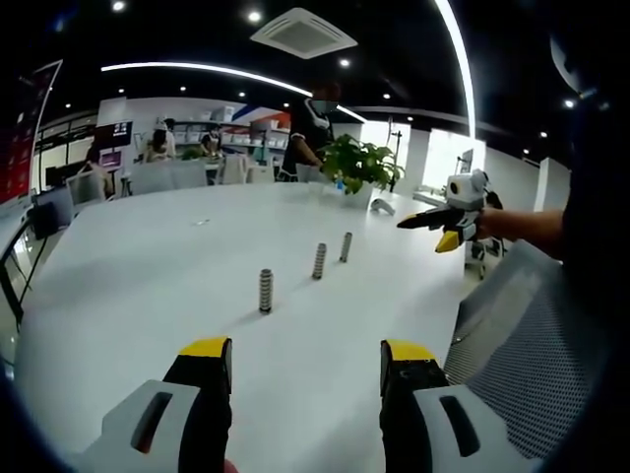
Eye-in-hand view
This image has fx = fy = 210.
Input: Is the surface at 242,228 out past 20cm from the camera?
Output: yes
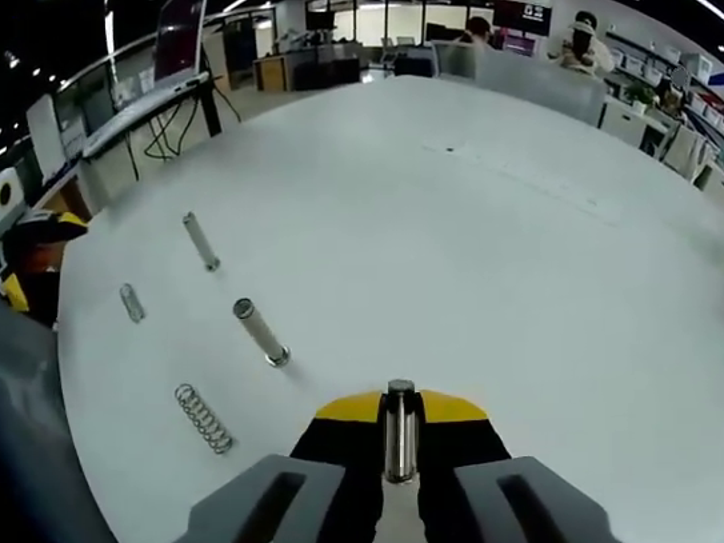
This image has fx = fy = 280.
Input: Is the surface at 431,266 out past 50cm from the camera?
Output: no
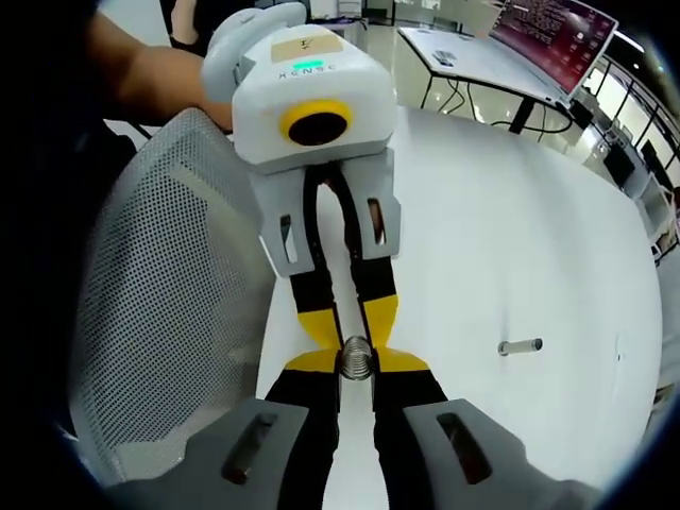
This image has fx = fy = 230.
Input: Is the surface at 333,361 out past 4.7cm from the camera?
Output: yes
